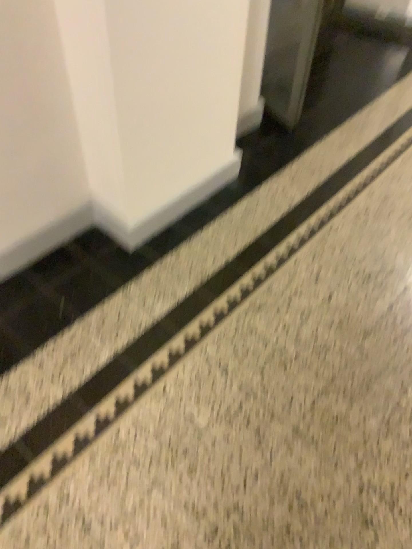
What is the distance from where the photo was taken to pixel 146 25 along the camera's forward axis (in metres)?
1.37

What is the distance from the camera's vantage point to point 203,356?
1612 mm

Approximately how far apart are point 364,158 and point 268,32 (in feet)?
2.64

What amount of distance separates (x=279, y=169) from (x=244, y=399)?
1.12m

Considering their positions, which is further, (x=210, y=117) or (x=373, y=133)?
(x=373, y=133)

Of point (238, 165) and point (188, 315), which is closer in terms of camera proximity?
point (188, 315)

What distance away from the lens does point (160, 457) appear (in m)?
1.32

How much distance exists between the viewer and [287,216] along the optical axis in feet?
6.57

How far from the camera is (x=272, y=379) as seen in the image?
5.05 feet

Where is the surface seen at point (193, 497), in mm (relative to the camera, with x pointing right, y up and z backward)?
(-35, -675, -1338)

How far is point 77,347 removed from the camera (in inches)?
62.6

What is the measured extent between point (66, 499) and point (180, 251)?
1.02 meters

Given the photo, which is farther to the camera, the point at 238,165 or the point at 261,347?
the point at 238,165

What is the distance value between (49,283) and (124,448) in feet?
2.42

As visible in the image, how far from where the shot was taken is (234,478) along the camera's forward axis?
1324 millimetres

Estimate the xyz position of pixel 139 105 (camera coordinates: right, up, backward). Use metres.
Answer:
(-0.22, 0.55, -1.53)

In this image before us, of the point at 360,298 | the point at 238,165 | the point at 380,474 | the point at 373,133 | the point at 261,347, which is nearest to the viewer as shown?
the point at 380,474

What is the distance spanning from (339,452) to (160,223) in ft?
3.62

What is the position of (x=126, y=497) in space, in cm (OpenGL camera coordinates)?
(-23, -67, -134)

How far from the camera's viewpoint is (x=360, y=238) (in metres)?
1.97

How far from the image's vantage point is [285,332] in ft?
5.47

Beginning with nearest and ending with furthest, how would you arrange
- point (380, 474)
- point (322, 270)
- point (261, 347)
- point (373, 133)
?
point (380, 474), point (261, 347), point (322, 270), point (373, 133)

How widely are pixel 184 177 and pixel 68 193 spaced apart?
0.48m
